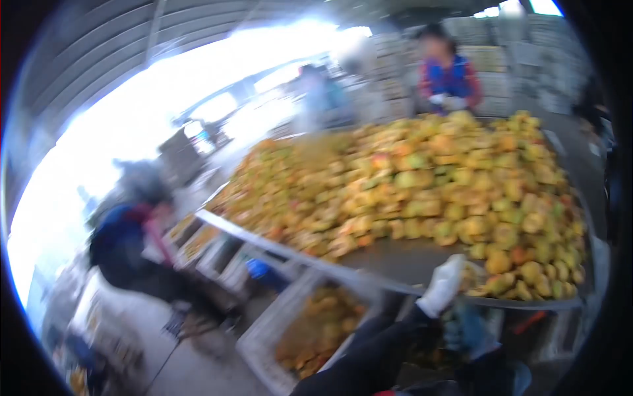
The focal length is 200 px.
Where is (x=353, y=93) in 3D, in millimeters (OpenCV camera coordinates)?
(476, -1159, 2043)

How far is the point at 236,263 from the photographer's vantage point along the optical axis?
3.580ft

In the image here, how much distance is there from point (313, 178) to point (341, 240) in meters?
0.407

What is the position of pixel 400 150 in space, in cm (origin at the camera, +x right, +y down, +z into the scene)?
(29.3, -15.3, 61.3)

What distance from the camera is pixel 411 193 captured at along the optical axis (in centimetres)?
58.9

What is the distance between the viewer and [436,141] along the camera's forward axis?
1.776 ft

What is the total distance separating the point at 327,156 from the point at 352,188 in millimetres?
332

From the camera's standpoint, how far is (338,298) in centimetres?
79.2

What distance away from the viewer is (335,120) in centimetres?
180.3

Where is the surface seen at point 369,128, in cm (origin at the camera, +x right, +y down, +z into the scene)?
(38.2, -45.4, 125.9)

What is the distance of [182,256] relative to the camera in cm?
136.7

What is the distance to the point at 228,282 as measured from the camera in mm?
1109

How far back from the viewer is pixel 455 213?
484mm

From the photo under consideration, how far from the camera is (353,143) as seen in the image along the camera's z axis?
1120 mm

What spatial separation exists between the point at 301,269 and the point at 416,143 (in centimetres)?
71.3
